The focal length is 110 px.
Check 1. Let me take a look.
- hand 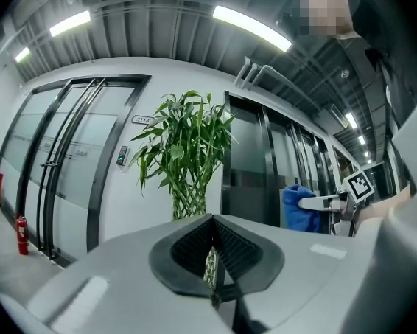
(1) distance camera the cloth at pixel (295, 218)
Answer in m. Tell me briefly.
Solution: Its depth is about 0.22 meters.
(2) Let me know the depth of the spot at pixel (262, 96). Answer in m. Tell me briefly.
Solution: 1.79 meters or so.
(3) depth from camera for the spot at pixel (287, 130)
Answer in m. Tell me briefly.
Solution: Depth: 1.82 meters.
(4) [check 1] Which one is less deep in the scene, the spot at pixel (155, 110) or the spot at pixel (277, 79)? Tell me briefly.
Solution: the spot at pixel (155, 110)
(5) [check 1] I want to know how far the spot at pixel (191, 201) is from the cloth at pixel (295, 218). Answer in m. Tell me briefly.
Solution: It comes to 0.50 meters.
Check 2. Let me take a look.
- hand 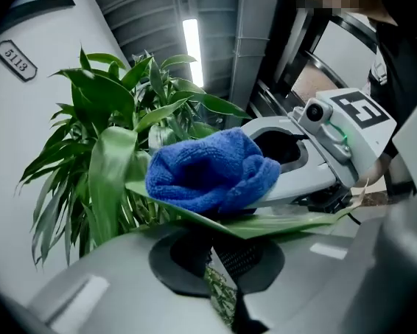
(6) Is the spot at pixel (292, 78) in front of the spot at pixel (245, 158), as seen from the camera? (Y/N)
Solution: N
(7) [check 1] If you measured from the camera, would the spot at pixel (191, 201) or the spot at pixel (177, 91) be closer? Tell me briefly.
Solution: The nearer one is the spot at pixel (191, 201).
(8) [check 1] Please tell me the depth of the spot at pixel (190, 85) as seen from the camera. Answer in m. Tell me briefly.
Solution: I'd estimate 1.37 meters.
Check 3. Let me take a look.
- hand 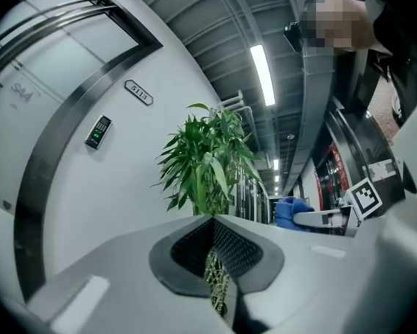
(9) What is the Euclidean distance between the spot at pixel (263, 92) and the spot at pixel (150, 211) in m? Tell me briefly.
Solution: Estimated: 2.38 meters.
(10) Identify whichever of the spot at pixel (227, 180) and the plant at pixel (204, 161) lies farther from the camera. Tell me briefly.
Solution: Farther: the spot at pixel (227, 180)
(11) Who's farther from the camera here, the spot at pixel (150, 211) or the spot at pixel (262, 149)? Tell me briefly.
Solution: The spot at pixel (262, 149) is deeper.
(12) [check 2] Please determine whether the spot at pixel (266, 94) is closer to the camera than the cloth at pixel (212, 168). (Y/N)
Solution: N
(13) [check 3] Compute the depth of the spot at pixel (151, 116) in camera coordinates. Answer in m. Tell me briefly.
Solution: 0.76 meters.
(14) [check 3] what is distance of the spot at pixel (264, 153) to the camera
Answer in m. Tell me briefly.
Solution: It's roughly 3.62 meters from the lens.
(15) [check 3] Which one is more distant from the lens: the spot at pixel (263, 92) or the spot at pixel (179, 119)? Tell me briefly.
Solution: The spot at pixel (263, 92) is deeper.
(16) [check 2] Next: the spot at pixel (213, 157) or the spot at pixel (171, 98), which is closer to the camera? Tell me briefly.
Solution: The nearer one is the spot at pixel (213, 157).
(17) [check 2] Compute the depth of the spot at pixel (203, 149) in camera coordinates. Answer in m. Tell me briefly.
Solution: About 0.07 meters from the camera.
